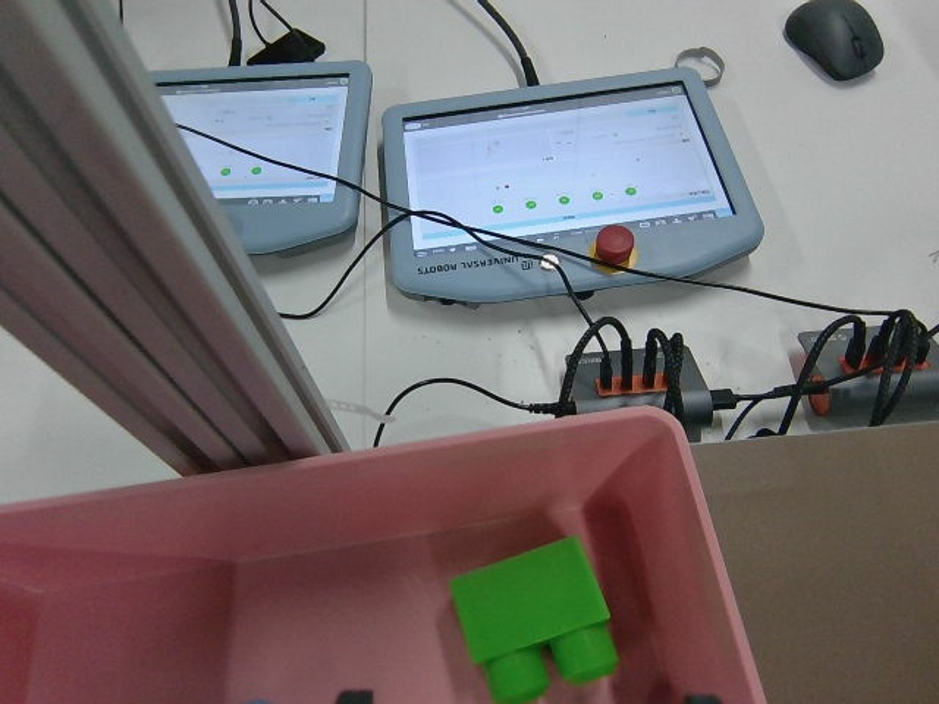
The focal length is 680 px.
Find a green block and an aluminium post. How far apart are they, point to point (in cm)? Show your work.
Green block: at (536, 624), depth ≈ 29.5 cm
Aluminium post: at (148, 280), depth ≈ 17.5 cm
Offset in the image plane ≈ 17.6 cm
Depth offset = 29.5 - 17.5 = 12.0 cm
Total distance = sqrt(offset in the image plane^2 + depth offset^2) = sqrt(17.6^2 + 12.0^2) = 21.3 cm
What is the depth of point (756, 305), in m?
0.547
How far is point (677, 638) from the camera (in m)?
0.291
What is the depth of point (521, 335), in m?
0.544
